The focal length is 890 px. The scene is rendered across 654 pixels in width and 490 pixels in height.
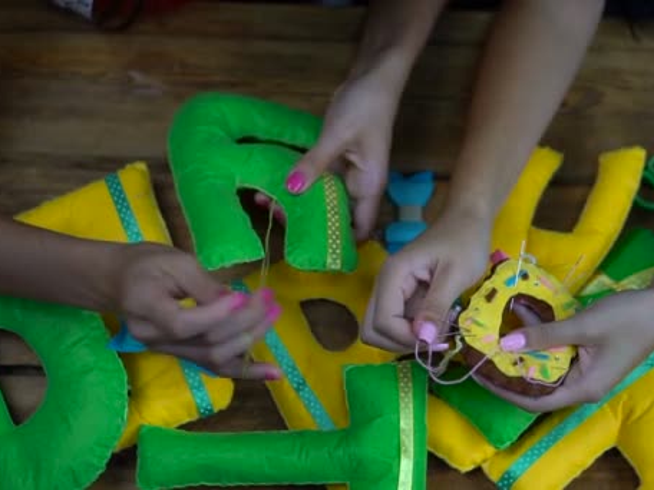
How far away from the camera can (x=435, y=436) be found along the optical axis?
82 cm

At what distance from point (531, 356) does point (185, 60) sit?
536mm

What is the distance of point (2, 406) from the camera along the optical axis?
2.68ft

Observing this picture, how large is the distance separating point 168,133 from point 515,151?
1.20ft

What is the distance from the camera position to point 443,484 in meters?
0.84

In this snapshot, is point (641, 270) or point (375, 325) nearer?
point (375, 325)

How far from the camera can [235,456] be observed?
78 centimetres

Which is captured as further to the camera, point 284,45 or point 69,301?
point 284,45

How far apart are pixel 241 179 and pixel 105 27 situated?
0.31 metres

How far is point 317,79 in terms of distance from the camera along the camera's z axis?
3.40ft

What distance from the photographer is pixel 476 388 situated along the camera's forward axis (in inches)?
32.0

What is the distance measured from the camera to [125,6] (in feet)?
3.38

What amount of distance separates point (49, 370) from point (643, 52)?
0.77 m

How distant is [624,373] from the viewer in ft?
2.59

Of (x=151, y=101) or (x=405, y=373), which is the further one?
(x=151, y=101)

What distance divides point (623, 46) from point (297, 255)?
0.54 m

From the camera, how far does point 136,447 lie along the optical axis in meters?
0.83

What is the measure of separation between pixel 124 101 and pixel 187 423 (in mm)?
376

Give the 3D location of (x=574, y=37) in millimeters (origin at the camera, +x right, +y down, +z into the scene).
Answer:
(259, -217, 925)

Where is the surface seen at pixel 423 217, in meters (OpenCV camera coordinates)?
(0.10, -0.03, 0.96)

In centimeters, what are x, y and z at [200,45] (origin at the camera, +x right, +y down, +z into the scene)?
(-15, -23, 104)
